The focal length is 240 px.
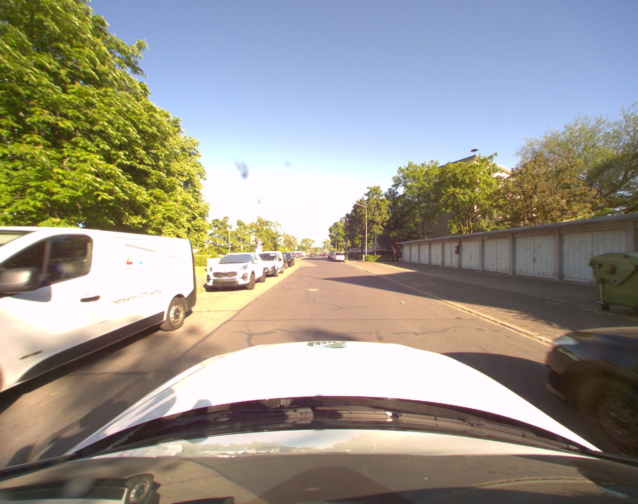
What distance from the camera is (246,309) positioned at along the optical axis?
657 centimetres

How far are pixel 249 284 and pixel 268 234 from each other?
49620 mm

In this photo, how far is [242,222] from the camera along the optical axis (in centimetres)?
5429

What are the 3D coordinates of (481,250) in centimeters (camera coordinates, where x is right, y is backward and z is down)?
(1176, -1778, 2)

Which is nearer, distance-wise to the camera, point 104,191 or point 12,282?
point 12,282

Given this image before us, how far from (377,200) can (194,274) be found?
34.6m

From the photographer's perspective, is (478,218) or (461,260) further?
(478,218)

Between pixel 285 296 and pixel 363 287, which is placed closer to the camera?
pixel 285 296

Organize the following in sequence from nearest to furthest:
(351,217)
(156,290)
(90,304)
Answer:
(90,304)
(156,290)
(351,217)

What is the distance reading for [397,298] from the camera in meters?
8.09

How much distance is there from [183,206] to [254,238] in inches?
1864

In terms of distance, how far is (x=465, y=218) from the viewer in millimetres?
33617

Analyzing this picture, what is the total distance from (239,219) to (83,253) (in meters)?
54.4

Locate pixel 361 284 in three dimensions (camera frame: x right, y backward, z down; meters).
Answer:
(1.84, -11.65, 1.65)

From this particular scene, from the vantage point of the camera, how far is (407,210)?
3970 centimetres

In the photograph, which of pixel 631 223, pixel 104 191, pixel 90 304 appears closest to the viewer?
pixel 90 304

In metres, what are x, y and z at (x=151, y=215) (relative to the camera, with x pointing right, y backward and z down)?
(-7.10, -9.83, -1.41)

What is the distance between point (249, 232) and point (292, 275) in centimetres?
4408

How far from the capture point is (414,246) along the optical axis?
30915 millimetres

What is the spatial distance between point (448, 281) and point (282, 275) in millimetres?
10011

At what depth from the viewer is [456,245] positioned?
21.4 meters

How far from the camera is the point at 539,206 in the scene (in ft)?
65.9

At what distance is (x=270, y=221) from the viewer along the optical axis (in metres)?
64.6
